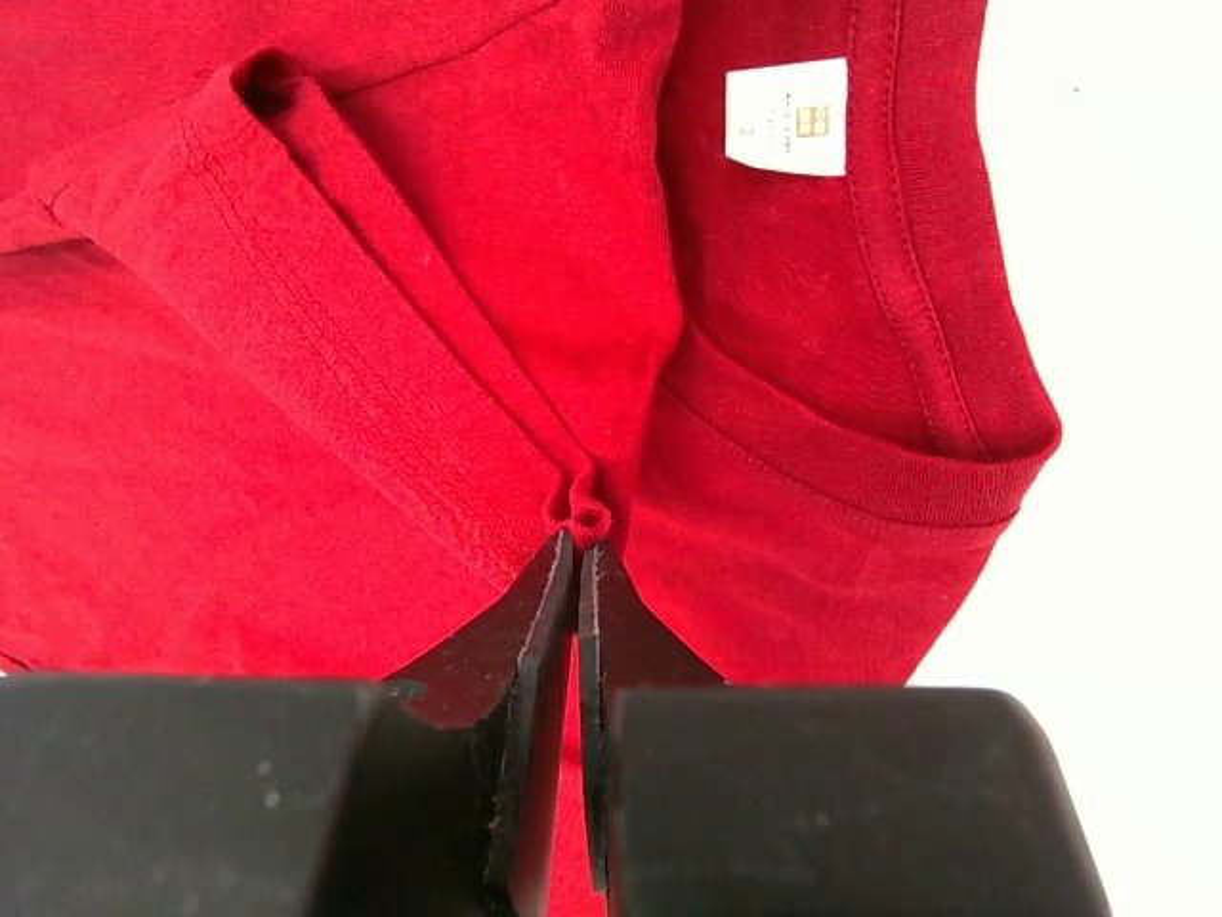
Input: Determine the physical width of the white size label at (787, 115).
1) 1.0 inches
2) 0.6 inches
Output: 1)
